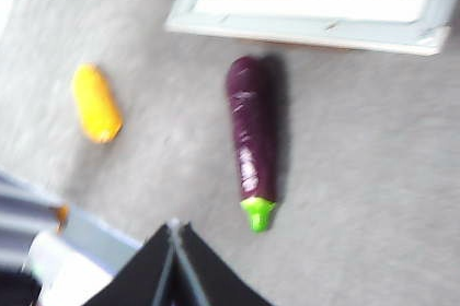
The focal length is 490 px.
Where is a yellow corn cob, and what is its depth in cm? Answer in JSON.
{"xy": [99, 113], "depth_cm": 60.7}
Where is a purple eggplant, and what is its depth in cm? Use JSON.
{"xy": [250, 92], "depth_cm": 46.0}
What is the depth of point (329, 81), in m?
0.45
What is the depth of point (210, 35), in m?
0.56
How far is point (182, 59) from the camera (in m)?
0.58
